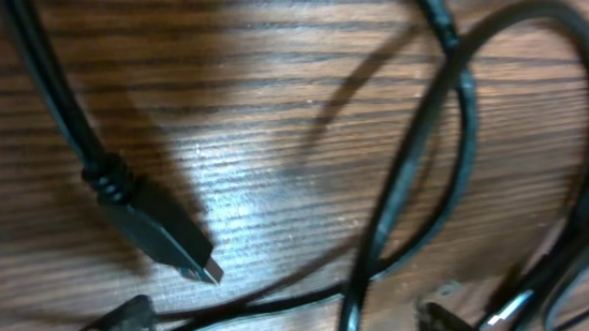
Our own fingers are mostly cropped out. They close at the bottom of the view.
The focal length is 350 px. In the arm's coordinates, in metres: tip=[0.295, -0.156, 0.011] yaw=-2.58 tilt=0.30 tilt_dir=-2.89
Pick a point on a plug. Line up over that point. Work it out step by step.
Plug: at (143, 210)
Where the gripper would land: (269, 263)
Offset right in the picture ≈ -0.032 m
Offset up in the picture ≈ 0.034 m
Picture right, in the arm's axes = (cos(yaw), sin(yaw)) = (cos(-2.58), sin(-2.58)) = (-0.846, -0.533)
Picture up, in the arm's axes = (-sin(yaw), cos(yaw)) = (0.533, -0.846)
Move = offset right · picture right + offset up · picture up = -0.032 · (-0.846, -0.533) + 0.034 · (0.533, -0.846) = (0.045, -0.012) m
New position = tip + move = (0.295, -0.156) + (0.045, -0.012) = (0.340, -0.168) m
Length of the move = √(0.045² + (-0.012)²) = 0.047 m
Lined up before the move (within 0.02 m)? 0.047 ≥ 0.02, so no
